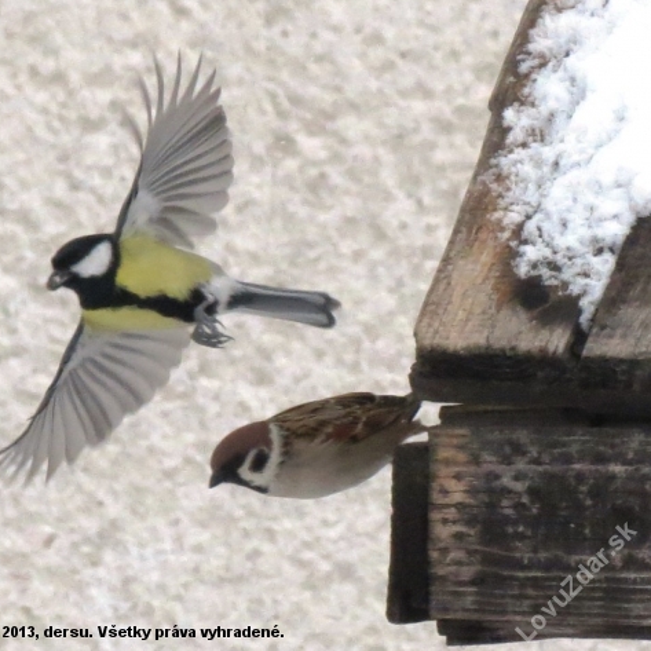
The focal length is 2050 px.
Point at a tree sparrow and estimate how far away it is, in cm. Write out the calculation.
Pixel: (317, 445)
Endpoints: (212, 472), (419, 423)
Span in pixels = √((419 − 212)² + (472 − 423)²) = 213 px
Actual span ≈ 9.7 cm
Depth = focal length × actual span ÷ span in pixels = 2050 × 9.7 ÷ 213 = 93.4 cm
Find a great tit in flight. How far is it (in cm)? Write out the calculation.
Pixel: (149, 284)
Endpoints: (50, 474), (219, 90)
Span in pixels = √((219 − 50)² + (474 − 90)²) = 420 px
Actual span ≈ 21.5 cm
Depth = focal length × actual span ÷ span in pixels = 2050 × 21.5 ÷ 420 = 104.9 cm
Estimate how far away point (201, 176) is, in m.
1.06
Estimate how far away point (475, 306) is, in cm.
67.7
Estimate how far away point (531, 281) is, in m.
0.69
